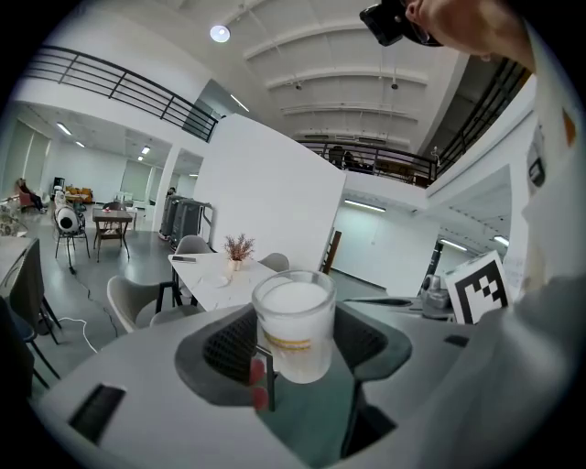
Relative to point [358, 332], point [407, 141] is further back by 13 ft.
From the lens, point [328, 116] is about 16 ft away.
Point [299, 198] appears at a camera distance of 7 ft.
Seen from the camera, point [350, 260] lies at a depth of 14 ft.
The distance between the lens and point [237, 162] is 9 ft.
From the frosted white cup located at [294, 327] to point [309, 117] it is 24 ft.
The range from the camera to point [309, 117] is 17 ft.
